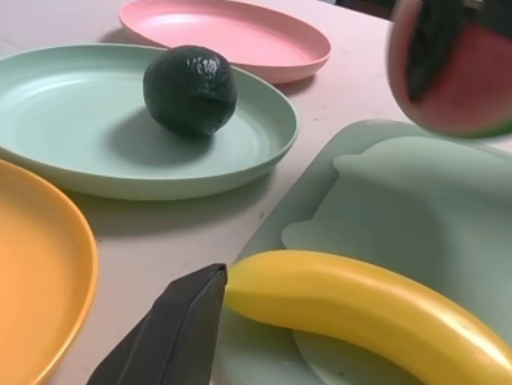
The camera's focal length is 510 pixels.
Query: Judging by the image, how wide do you think the avocado near (x=189, y=82) is (mm)? No need to be exact.
Result: 55 millimeters
